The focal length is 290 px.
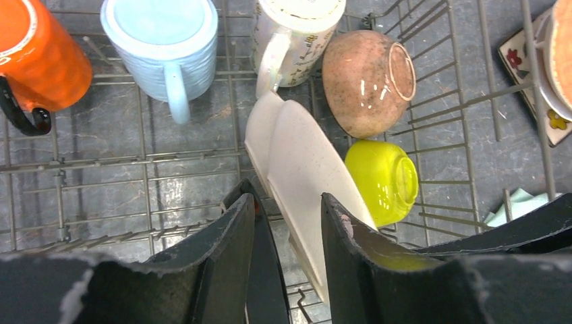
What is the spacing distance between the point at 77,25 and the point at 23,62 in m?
0.15

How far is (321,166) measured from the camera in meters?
0.17

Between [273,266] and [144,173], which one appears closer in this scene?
[273,266]

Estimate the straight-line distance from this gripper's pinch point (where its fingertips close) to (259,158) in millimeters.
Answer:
63

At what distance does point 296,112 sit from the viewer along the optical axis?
18.3cm

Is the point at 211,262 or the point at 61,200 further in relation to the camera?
the point at 61,200

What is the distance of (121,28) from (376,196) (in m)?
0.30

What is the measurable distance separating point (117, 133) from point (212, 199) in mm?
143

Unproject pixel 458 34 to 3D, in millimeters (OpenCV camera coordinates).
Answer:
(288, -221, 497)

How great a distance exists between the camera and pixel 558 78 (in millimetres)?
459

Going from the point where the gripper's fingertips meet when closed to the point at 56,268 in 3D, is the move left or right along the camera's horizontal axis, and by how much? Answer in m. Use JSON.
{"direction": "left", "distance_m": 0.025}

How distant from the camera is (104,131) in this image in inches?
14.20

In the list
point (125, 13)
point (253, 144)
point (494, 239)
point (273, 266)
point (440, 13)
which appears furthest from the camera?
point (440, 13)

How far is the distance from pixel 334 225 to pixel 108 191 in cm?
35.5

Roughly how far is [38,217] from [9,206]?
3.1 centimetres

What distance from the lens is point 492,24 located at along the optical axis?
1.694 feet

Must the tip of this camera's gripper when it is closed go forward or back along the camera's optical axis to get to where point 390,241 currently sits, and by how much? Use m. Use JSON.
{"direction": "back", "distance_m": 0.063}

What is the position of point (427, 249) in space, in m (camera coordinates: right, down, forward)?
(0.076, 0.048, 0.161)

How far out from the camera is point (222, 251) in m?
0.08

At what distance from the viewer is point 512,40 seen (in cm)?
50.4

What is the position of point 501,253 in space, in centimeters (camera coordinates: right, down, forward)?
(10.6, 4.5, 14.5)

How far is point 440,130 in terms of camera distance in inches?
18.95

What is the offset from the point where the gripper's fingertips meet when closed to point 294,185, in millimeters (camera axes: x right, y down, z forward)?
(4, -5, 32)

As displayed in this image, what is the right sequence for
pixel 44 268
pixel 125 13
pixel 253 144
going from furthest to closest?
pixel 125 13, pixel 253 144, pixel 44 268

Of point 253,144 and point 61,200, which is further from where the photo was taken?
point 61,200

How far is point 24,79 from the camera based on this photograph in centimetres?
24.8

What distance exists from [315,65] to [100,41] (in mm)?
269
